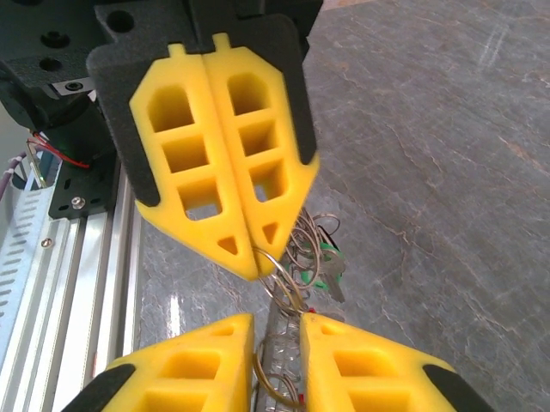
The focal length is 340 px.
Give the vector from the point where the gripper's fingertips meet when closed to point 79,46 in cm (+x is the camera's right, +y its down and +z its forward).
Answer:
(-5.7, -7.9, 0.1)

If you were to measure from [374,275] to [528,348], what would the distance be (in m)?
0.116

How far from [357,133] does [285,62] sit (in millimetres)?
312

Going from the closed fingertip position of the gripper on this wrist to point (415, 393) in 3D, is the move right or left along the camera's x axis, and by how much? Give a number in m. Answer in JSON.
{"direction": "right", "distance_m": 0.023}

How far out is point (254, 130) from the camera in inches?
3.60

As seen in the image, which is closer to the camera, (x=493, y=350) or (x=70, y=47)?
(x=70, y=47)

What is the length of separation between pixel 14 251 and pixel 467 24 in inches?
25.77

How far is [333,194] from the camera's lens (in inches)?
13.30

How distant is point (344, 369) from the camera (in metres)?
0.071

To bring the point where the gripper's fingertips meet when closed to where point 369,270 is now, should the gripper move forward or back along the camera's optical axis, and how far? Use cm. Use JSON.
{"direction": "forward", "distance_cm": 19.3}

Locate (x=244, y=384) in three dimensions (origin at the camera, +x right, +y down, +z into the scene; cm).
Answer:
(-0.7, 3.9, 7.1)

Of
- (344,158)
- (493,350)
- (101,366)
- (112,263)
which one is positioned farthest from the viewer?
(344,158)

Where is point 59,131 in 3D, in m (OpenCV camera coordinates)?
(-0.227, -0.074, 0.346)

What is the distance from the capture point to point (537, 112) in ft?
1.222

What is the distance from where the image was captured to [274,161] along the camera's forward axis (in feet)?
0.304

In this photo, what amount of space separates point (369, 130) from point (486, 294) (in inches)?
8.22

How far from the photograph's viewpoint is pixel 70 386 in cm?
25.9

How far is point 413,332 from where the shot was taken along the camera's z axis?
25.3 cm

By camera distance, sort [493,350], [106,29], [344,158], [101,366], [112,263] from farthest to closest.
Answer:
1. [344,158]
2. [112,263]
3. [101,366]
4. [493,350]
5. [106,29]

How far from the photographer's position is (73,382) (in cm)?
26.1

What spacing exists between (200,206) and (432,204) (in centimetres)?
27.4

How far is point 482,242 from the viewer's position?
0.289 meters

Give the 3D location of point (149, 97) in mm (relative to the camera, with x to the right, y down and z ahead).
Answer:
(-30, -25, 79)

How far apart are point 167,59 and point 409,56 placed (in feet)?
1.538

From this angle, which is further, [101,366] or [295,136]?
[101,366]

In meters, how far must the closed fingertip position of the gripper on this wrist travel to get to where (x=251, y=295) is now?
0.198
